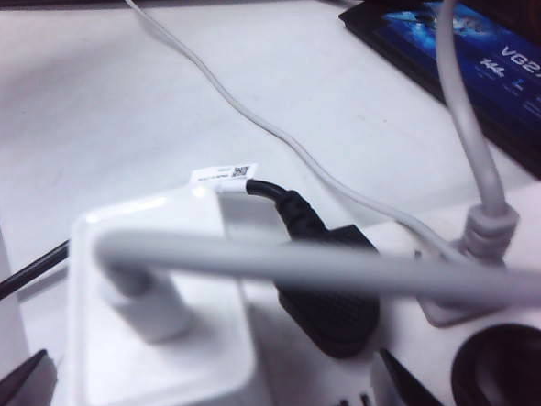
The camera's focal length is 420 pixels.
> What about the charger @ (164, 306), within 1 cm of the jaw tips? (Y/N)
N
